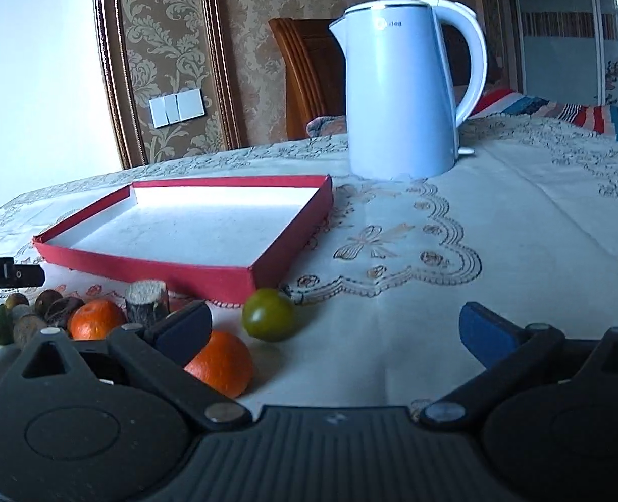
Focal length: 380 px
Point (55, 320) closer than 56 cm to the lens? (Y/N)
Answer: Y
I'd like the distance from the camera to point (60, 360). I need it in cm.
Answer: 7.7 cm
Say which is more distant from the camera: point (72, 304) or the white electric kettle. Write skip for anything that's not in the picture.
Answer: The white electric kettle
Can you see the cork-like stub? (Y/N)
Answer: Y
